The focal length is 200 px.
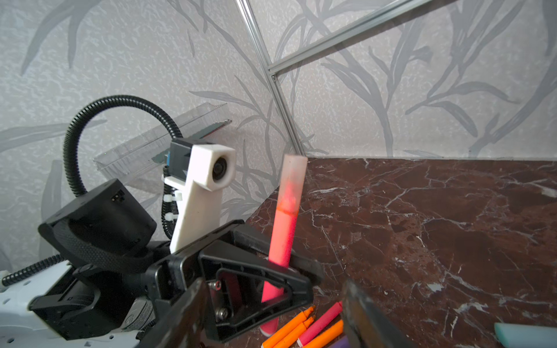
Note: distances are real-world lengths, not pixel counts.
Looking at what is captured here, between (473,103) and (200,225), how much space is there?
2.208 feet

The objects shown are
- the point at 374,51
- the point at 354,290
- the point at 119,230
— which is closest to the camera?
the point at 354,290

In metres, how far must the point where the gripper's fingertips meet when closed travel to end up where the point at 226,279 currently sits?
0.06

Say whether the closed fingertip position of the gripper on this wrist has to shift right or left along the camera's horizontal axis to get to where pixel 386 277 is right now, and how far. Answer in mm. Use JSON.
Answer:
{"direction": "right", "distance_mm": 224}

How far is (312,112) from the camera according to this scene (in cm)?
80.6

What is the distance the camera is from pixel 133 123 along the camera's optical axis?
0.55m

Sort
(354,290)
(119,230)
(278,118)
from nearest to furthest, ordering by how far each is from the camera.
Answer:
1. (354,290)
2. (119,230)
3. (278,118)

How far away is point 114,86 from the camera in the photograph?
20.16 inches

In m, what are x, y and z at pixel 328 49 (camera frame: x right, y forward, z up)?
(0.185, 0.627, 0.378)

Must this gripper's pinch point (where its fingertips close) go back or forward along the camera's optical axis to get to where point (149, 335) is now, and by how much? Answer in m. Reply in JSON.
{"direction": "back", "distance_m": 0.032}

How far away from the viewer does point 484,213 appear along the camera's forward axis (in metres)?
0.39

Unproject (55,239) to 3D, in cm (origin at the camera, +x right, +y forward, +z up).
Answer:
(-17.2, 15.6, -4.8)

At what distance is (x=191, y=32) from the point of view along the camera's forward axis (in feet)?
2.04

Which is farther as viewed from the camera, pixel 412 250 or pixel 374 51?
pixel 374 51

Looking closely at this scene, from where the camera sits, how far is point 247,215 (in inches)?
31.82

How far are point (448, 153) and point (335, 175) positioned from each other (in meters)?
0.32

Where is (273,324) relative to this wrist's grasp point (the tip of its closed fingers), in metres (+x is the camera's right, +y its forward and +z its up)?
(0.003, 0.050, -0.052)

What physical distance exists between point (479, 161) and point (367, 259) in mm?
384

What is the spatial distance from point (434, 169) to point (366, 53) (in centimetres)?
36.1

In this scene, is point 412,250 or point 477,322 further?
point 412,250

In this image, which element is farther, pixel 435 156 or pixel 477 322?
pixel 435 156

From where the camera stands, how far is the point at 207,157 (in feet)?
0.47

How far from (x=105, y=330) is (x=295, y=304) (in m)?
0.19

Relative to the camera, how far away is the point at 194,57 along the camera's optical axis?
2.084 feet

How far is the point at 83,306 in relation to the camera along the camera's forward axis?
0.591ft

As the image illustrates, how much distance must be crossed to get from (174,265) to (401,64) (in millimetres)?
670

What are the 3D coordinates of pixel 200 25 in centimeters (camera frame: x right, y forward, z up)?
(-23.0, 63.9, 45.9)
